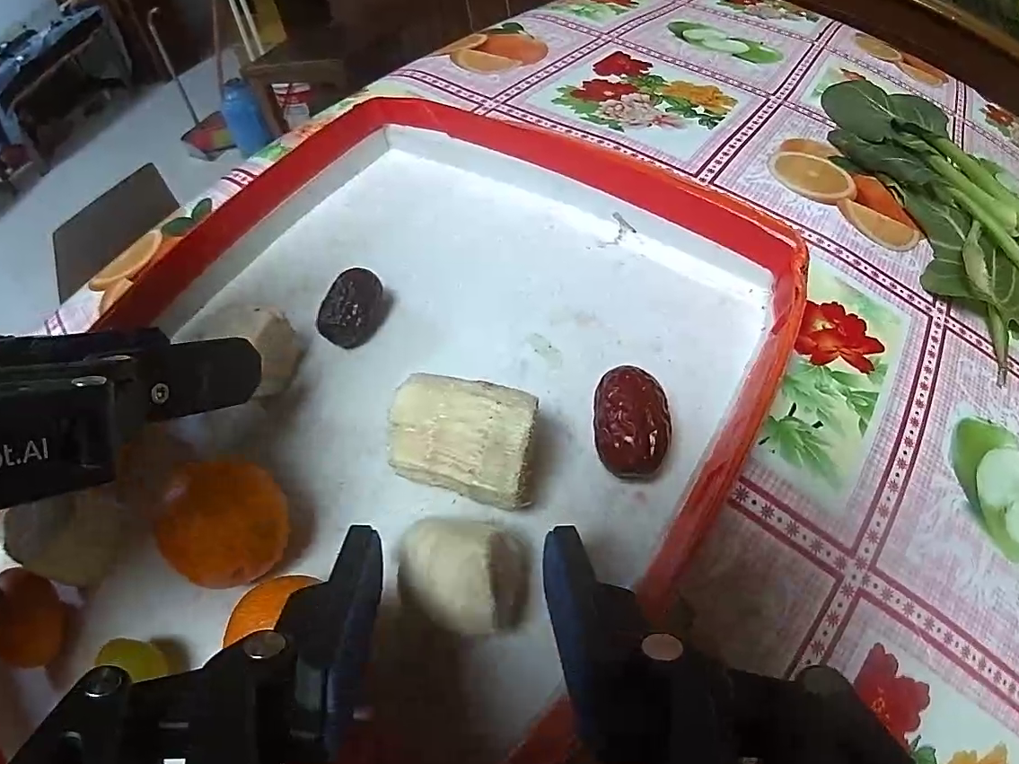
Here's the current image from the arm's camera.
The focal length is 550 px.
**Question:** From the viewpoint of someone looking back toward the camera, is the oranges right of the red date? Return JSON.
**Answer:** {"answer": "yes"}

**Question:** If the picture were reflected across its vertical centre line, is the oranges then to the left or right of the red date? Return JSON.
**Answer:** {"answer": "right"}

